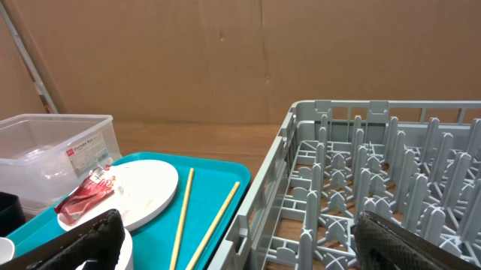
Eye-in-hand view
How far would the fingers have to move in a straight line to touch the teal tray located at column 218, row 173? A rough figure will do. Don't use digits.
Fourteen inches.
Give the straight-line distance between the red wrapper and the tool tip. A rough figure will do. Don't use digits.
Sixteen inches.
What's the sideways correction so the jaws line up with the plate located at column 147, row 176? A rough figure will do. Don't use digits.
Seven inches left.
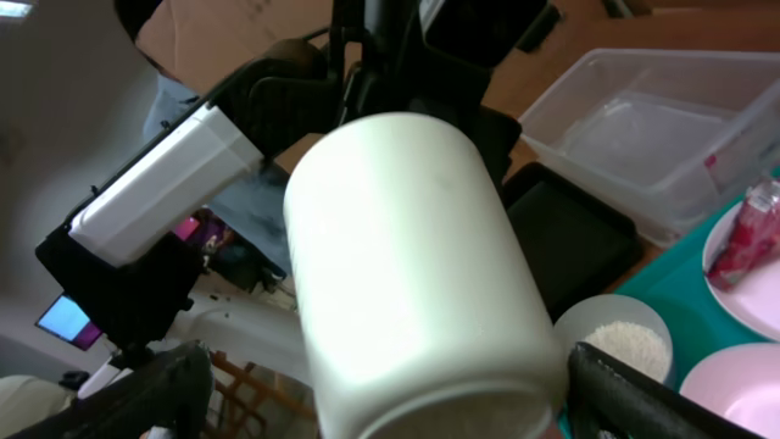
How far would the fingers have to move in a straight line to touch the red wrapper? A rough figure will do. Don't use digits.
Seventeen inches.
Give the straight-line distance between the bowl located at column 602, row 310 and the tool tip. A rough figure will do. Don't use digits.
Sixteen inches.
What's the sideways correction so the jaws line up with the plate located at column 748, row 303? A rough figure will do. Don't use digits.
Thirteen inches right.
